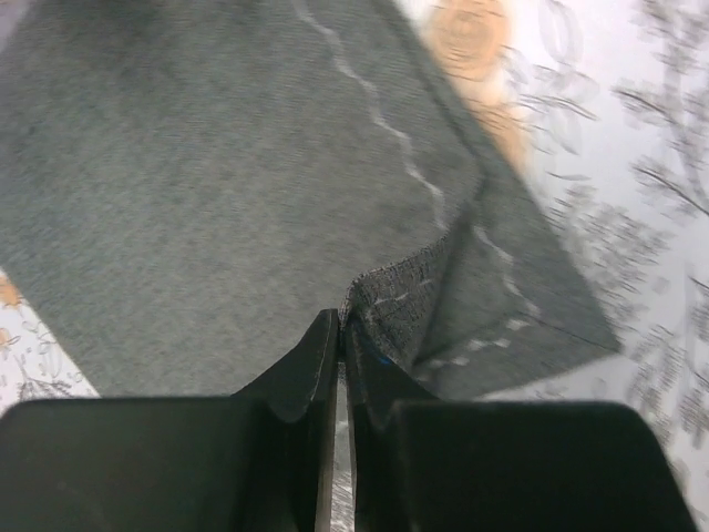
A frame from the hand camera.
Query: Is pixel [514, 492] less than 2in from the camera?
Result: yes
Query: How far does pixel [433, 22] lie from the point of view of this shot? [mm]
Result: Estimated at 153mm.
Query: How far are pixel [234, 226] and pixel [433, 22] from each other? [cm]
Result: Just about 11.5cm.
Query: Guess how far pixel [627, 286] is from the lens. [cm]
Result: The depth is 16.0cm.
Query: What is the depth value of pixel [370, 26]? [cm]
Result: Looks like 15.4cm.
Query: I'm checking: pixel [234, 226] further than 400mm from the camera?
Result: no
